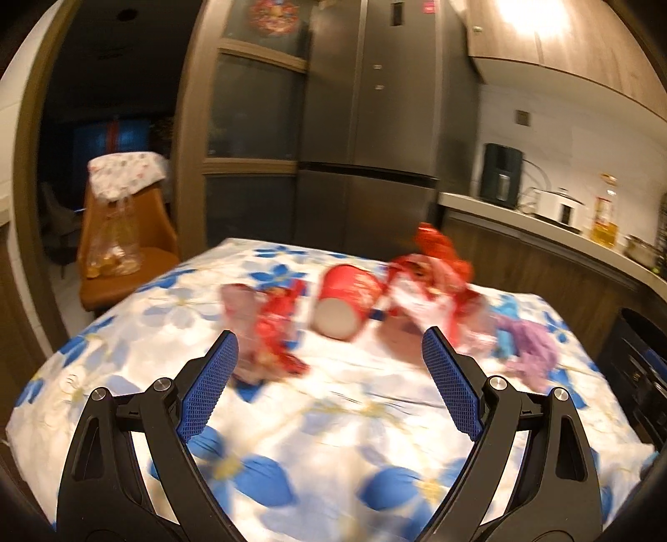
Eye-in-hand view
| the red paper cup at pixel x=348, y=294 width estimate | 6 cm. |
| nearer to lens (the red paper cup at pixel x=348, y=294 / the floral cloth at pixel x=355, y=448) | The floral cloth. |
